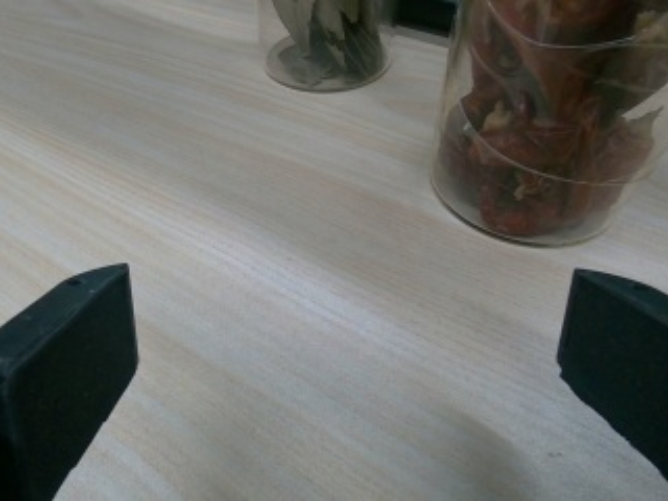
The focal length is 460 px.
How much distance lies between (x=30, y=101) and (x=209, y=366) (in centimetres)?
17.6

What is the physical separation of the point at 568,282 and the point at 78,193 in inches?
6.88

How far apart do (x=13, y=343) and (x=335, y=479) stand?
0.078 meters

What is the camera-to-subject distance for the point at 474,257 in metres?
0.148

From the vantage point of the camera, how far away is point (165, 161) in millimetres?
179

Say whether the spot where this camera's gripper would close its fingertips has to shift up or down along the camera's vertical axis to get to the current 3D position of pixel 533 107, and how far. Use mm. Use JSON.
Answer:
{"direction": "up", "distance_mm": 43}

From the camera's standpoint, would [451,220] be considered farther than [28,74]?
No

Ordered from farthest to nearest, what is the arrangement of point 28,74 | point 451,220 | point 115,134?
point 28,74 → point 115,134 → point 451,220

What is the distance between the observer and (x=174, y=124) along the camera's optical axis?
0.641 ft

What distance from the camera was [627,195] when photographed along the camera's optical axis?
0.474ft

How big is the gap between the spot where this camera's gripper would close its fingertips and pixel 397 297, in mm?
33

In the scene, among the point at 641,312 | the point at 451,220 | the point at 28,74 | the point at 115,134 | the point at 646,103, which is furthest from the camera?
the point at 28,74

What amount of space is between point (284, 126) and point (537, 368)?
13.2 cm

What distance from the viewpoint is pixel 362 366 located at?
0.410 ft

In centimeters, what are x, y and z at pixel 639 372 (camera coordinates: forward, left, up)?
(7.5, -4.9, -2.0)

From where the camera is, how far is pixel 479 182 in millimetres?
143

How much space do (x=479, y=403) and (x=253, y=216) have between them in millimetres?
94

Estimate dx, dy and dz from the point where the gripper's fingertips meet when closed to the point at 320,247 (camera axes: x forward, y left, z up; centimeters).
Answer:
(3.9, 0.6, 0.7)

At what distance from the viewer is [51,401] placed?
0.196 ft

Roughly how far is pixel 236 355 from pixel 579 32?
0.379ft

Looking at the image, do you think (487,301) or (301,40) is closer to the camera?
(487,301)

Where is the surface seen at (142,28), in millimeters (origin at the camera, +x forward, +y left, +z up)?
(254, 110, 129)

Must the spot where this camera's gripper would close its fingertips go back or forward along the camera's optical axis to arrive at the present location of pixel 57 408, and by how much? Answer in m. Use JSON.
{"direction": "back", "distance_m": 0.052}

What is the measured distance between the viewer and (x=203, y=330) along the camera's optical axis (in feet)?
0.431

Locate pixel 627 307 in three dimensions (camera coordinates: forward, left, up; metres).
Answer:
(0.077, -0.048, -0.009)

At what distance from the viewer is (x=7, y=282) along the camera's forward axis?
142 mm

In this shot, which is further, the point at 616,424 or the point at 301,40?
the point at 301,40
